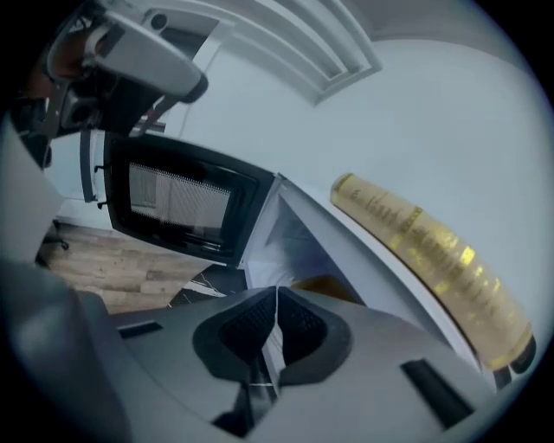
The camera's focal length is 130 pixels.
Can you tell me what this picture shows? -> A wide-angle view from behind a gripper with dark fingertips shows a white appliance with its dark-framed door open, a yellowish packaged item on top of it, and a wood-look floor below.
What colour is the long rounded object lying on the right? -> It is pale yellow with shiny gold patches.
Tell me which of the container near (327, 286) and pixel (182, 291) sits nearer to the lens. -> Pixel (182, 291)
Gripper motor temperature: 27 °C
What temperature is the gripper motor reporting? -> 27 °C
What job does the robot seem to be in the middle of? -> Using an open microwave
